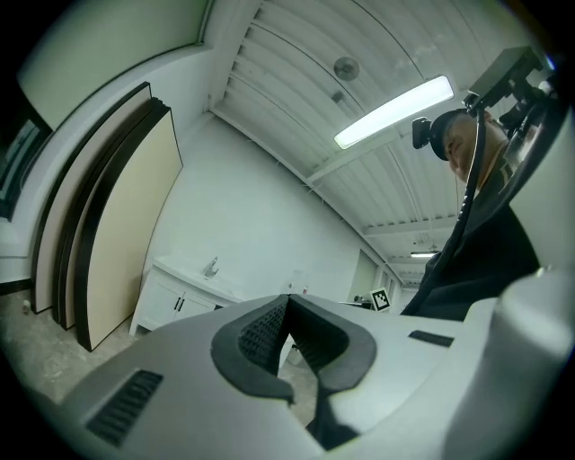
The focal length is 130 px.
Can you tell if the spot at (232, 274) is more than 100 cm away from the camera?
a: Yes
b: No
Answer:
a: Yes
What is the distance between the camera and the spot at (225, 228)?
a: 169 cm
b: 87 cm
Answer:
a: 169 cm
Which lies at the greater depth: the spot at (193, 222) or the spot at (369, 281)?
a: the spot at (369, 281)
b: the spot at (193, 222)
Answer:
a: the spot at (369, 281)
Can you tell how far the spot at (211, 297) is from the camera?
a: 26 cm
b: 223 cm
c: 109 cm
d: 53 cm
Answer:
c: 109 cm
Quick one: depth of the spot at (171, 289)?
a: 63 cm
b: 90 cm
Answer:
b: 90 cm
